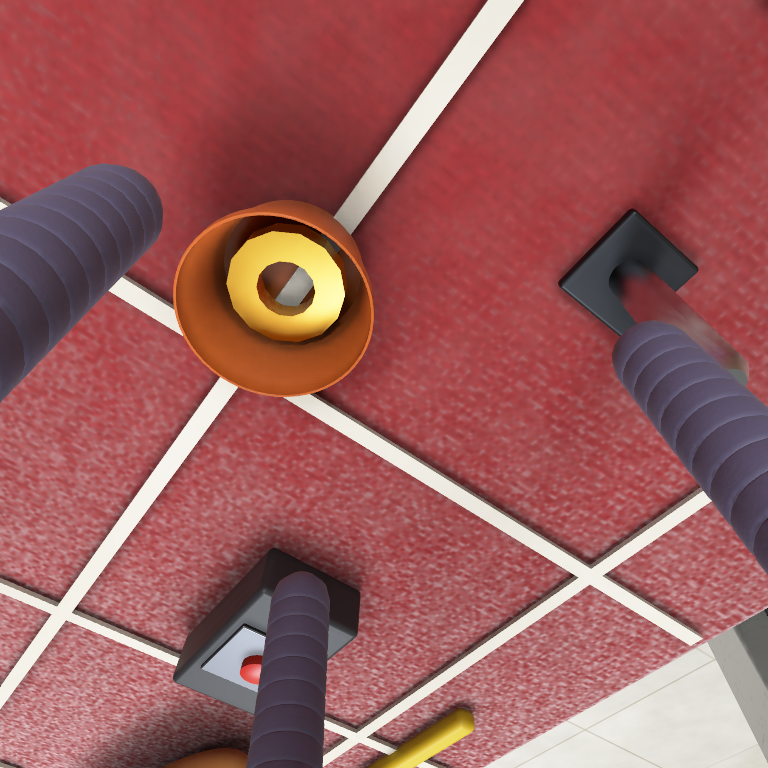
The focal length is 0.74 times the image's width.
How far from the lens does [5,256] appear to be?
6.5cm

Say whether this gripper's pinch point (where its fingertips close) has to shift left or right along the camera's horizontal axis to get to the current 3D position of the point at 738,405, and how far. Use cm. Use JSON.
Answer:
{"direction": "right", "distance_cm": 6.5}

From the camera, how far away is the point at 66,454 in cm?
32.5

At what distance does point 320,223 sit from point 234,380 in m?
0.08

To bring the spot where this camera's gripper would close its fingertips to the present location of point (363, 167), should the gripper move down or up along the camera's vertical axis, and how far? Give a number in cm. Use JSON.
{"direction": "up", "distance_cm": 9.4}

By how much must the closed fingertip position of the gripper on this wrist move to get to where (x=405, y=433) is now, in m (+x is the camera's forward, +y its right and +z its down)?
(0.170, 0.017, 0.023)

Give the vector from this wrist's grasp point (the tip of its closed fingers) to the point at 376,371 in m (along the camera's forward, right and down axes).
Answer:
(0.150, 0.001, -0.010)

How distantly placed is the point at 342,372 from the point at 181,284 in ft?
0.24

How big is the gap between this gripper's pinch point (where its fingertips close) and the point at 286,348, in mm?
135

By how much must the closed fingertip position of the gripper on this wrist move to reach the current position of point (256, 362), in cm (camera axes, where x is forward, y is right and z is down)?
(11.5, -5.2, -1.4)

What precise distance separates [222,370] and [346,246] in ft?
0.25

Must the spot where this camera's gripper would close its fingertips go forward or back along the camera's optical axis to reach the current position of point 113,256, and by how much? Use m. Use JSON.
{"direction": "back", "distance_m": 0.055}

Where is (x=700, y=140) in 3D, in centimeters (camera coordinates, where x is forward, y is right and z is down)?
(23.0, 12.7, -9.8)

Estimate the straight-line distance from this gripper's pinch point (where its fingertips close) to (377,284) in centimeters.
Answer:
13.5

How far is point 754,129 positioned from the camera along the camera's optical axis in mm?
228

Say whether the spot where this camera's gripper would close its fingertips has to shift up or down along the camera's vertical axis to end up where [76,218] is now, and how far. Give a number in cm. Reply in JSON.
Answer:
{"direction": "up", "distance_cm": 2.7}

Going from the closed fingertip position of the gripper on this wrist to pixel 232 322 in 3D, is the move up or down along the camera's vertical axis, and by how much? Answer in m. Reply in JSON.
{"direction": "up", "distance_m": 0.032}

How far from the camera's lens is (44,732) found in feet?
1.59

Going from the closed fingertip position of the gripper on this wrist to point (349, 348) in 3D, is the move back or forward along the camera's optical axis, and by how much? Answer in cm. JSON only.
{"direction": "forward", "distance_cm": 10.6}

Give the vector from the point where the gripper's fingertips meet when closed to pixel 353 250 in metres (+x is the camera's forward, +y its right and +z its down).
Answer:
(0.075, -0.006, -0.054)
